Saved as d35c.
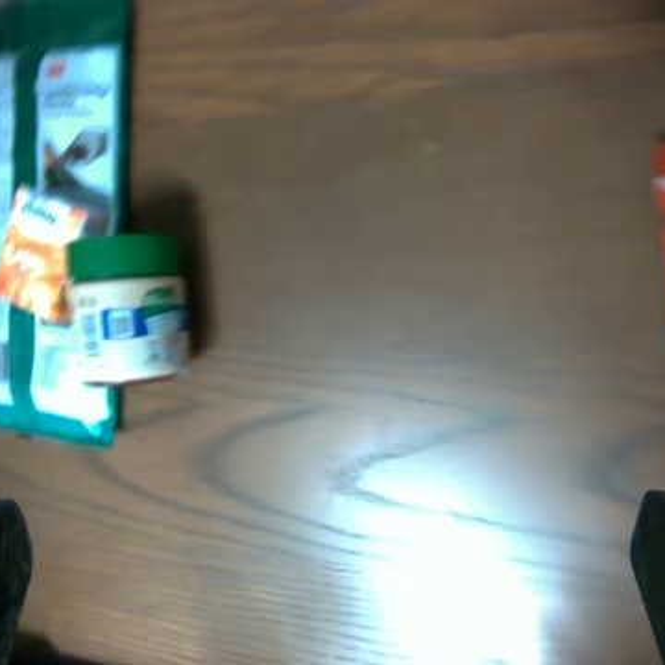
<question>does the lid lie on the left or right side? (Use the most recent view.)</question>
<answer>left</answer>
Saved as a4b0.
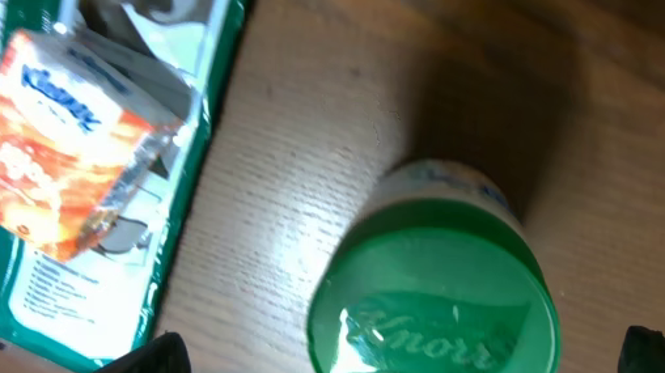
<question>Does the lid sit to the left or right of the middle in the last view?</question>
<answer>right</answer>
